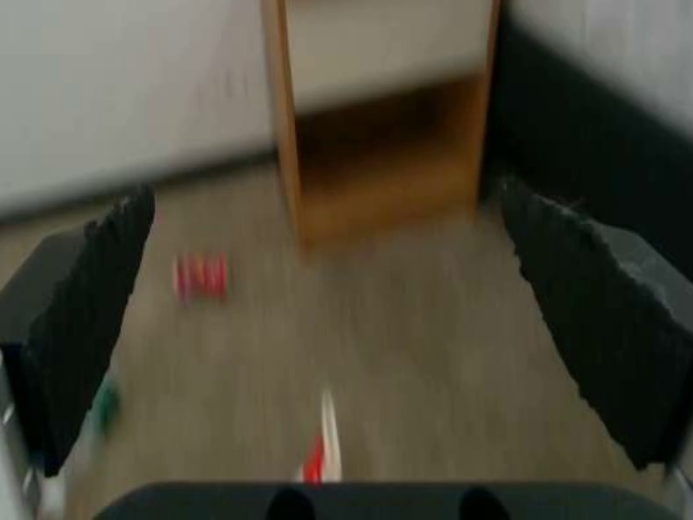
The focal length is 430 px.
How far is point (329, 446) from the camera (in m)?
0.60
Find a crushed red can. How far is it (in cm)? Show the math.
Pixel: (200, 278)
Endpoints: (172, 278), (228, 275)
Apparent span = sqrt((228 - 172)^2 + (278 - 275)^2) = 56 px
True span ≈ 11.6 cm
Distance from the camera = focal length * true span / apparent span = 430 * 11.6 / 56 = 89.1 cm
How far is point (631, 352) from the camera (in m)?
0.08
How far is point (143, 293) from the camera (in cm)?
92.0
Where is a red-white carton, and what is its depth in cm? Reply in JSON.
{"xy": [320, 450], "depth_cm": 61.4}
